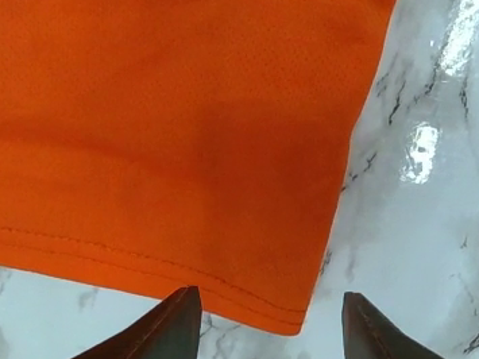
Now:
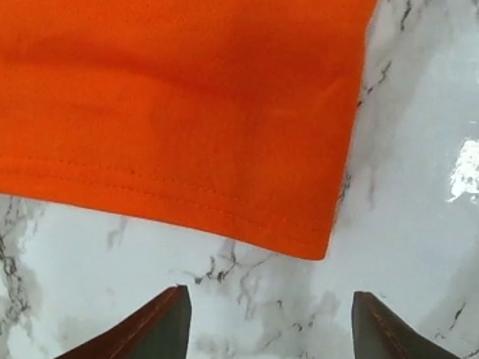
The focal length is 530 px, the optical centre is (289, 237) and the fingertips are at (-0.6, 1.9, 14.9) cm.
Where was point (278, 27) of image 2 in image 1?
[262, 115]
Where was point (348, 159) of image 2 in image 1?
[330, 238]
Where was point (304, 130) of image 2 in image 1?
[284, 210]
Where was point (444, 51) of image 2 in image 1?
[430, 145]
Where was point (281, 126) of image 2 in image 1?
[259, 206]
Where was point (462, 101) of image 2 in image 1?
[444, 191]
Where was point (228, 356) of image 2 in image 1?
out of view
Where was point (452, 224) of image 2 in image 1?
[428, 298]
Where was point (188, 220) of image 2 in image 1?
[161, 292]
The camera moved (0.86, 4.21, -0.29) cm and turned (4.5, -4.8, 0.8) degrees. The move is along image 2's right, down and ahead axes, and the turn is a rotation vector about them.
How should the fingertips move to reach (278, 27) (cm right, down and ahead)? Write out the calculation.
In image 1: (262, 115)
Lens distortion: small
Corrected for the turn = (262, 115) rotated by (-4.5, 4.8, -0.8) degrees = (305, 158)
Parallax in y = 158 - 27 = 131 px
Pixels from centre = 158 - 237 = -79 px
Depth = (focal length * move down - pixels from centre * move ahead) / parallax = (530 * 4.21 - (-79) * (-0.29)) / 131 = (2231.3 - 22.91) / 131 = 2208.39 / 131 = 16.9 cm
Right of the camera = (x - centre x) * depth / focal length = (278 - 289) * 16.9 / 530 = -0.4 cm
Down from the camera = (y - centre y) * depth / focal length = (27 - 237) * 16.9 / 530 = -6.7 cm
Offset = (right, down, depth) - fingertips = (-0.4, -6.7, 16.9) - (-0.6, 1.9, 14.9) = (0.2, -8.6, 2.0) cm
Is that point where the fingertips would close? no
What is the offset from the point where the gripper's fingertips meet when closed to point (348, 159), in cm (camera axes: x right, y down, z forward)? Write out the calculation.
In image 1: (330, 238)
Lens distortion: small
Corrected for the turn = (330, 238) rotated by (-4.5, 4.8, -0.8) degrees = (376, 279)
Parallax in y = 279 - 159 = 120 px
Pixels from centre = 279 - 237 = 42 px
Depth = (focal length * move down - pixels from centre * move ahead) / parallax = (530 * 4.21 - 42 * (-0.29)) / 120 = (2231.3 - (-12.18)) / 120 = 2243.48 / 120 = 18.7 cm
Right of the camera = (x - centre x) * depth / focal length = (348 - 289) * 18.7 / 530 = 2.1 cm
Down from the camera = (y - centre y) * depth / focal length = (159 - 237) * 18.7 / 530 = -2.8 cm
Offset = (right, down, depth) - fingertips = (2.1, -2.8, 18.7) - (-0.6, 1.9, 14.9) = (2.7, -4.7, 3.8) cm
Is that point where the fingertips would close? no
